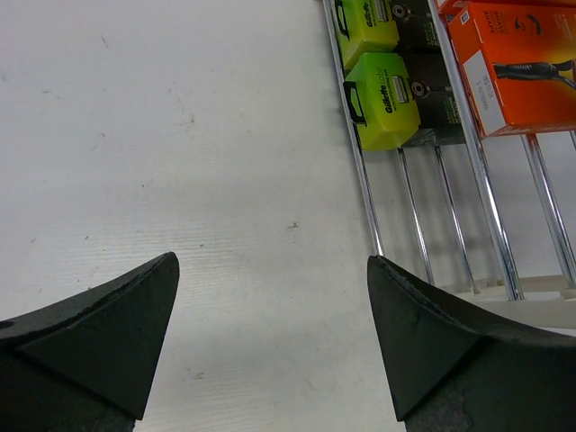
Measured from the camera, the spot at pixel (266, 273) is 39.2 centimetres away.
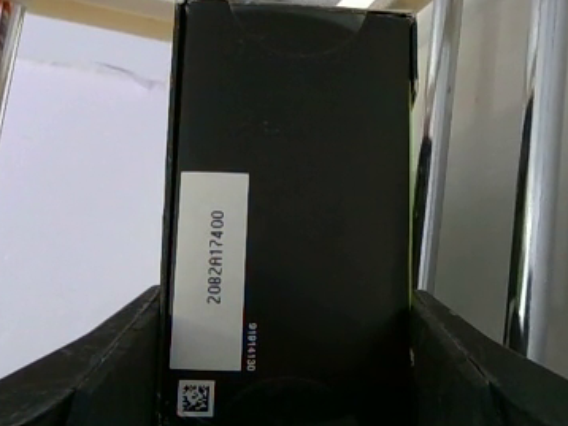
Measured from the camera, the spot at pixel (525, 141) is 15.5 centimetres away.
